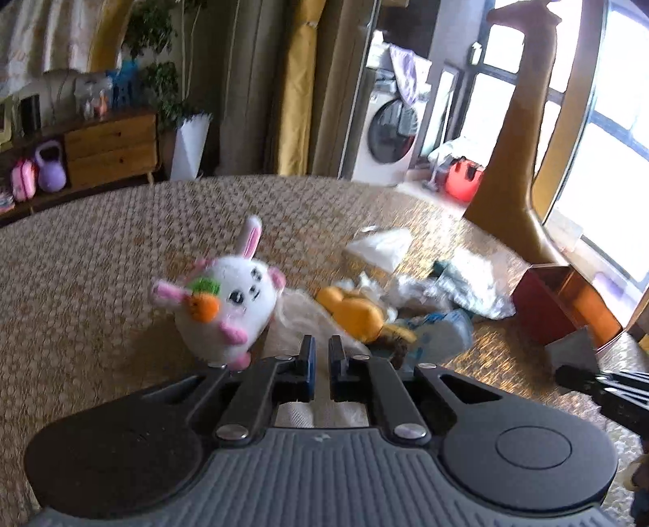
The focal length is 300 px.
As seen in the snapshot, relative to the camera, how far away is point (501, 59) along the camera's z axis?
183.7 centimetres

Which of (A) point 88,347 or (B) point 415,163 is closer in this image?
(A) point 88,347

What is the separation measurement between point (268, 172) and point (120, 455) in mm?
1732

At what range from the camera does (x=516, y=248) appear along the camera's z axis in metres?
0.753

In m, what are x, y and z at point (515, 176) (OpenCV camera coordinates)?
(0.570, -0.275, 0.729)

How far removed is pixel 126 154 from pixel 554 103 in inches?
117.12

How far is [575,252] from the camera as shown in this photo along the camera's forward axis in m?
1.781

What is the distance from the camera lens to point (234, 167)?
1685 millimetres

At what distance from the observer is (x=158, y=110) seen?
4.063 ft

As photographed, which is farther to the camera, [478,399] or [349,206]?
[349,206]

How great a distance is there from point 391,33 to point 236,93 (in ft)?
4.580

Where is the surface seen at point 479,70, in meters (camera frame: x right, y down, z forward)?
(1.409, -1.775, 2.002)

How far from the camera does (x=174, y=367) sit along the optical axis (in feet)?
0.838

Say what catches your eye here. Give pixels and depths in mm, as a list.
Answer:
- white cloth (300,320): 274 mm

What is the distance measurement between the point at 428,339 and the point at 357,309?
0.238 feet

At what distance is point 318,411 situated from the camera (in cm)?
23.5

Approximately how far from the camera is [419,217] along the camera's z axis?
60.1cm
